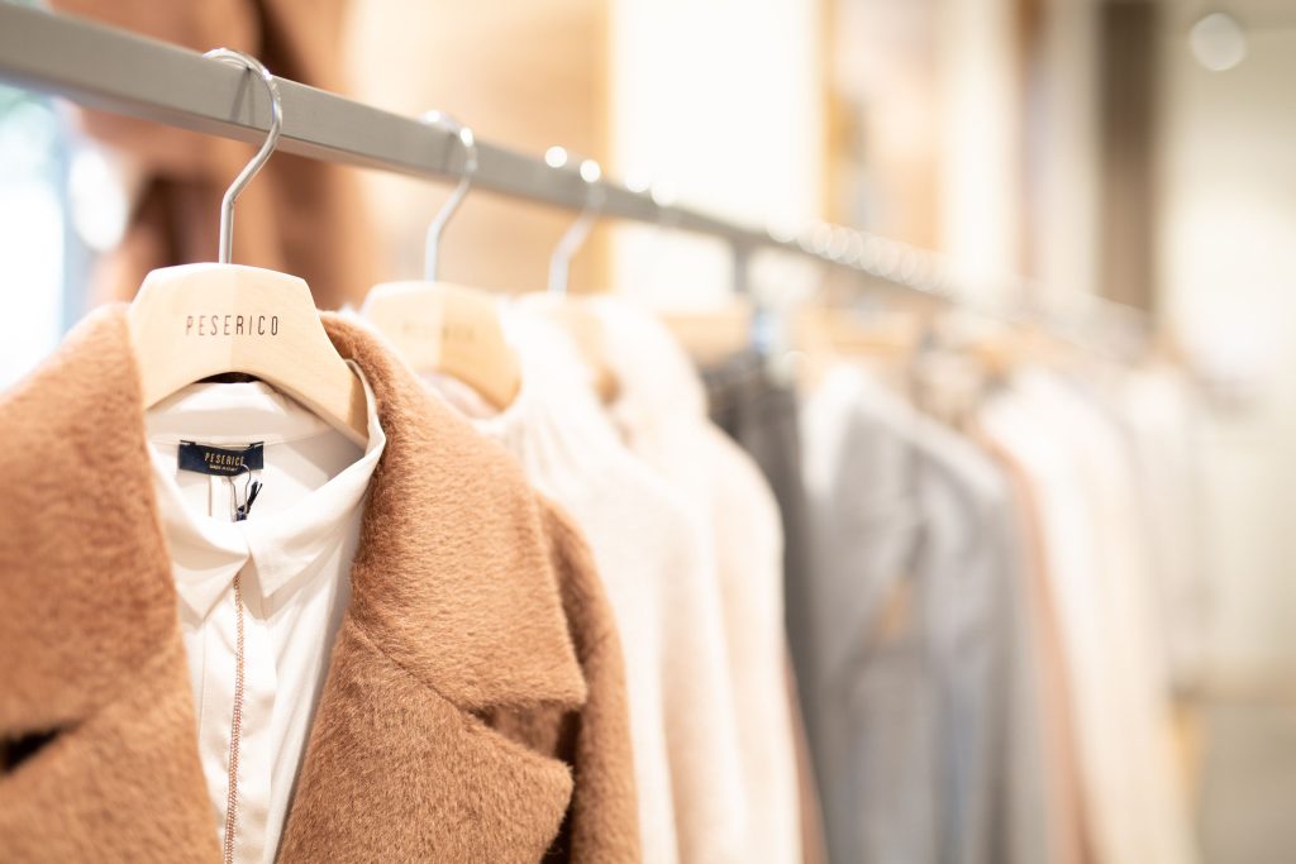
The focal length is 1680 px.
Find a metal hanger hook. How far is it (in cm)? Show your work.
Pixel: (261, 154)
Opposite edges: (227, 263), (256, 58)
Apparent size = √((256 − 227)² + (263 − 58)²) = 207 px
Real size ≈ 10.8 cm
Distance = focal length × real size / apparent size = 1680 × 10.8 / 207 = 87.7 cm
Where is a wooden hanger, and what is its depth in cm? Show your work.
Pixel: (239, 316)
Opposite edges: (209, 52), (361, 444)
Apparent size = √((361 − 209)² + (444 − 52)²) = 420 px
Real size ≈ 22.2 cm
Distance = focal length × real size / apparent size = 1680 × 22.2 / 420 = 88.8 cm
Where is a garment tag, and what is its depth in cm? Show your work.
Pixel: (222, 459)
Opposite edges: (180, 457), (265, 461)
Apparent size = √((265 − 180)² + (461 − 457)²) = 85 px
Real size ≈ 4.8 cm
Distance = focal length × real size / apparent size = 1680 × 4.8 / 85 = 94.9 cm
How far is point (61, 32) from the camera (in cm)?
78.7
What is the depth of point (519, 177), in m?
1.12
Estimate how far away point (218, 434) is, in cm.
93.2
